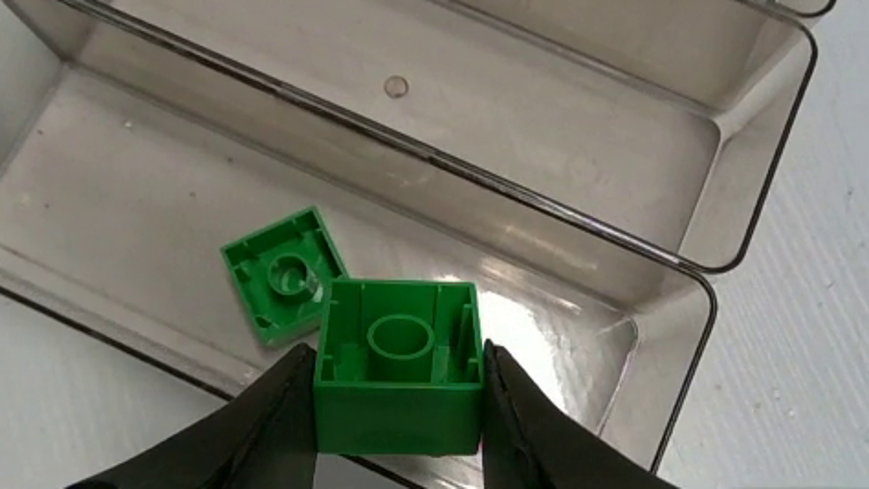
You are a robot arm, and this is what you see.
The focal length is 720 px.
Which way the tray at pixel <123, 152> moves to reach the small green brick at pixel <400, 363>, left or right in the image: right.
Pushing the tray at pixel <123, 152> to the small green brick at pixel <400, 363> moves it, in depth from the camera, closer
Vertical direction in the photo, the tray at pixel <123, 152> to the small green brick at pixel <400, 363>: down.
